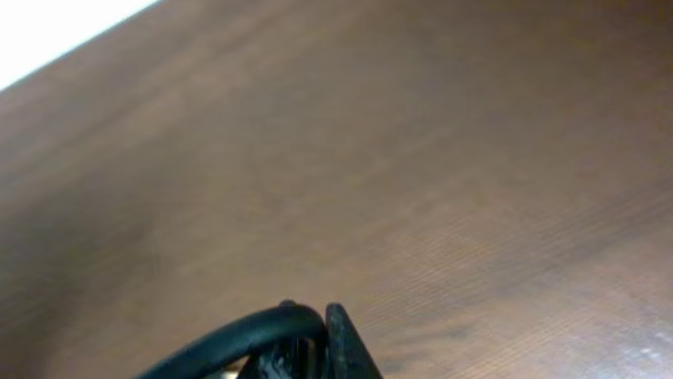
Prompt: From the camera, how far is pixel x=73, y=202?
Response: ~38.8 cm

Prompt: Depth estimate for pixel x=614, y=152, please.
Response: ~32.8 cm

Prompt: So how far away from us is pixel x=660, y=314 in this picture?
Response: ~29.5 cm

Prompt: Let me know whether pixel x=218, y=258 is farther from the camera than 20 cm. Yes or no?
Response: yes

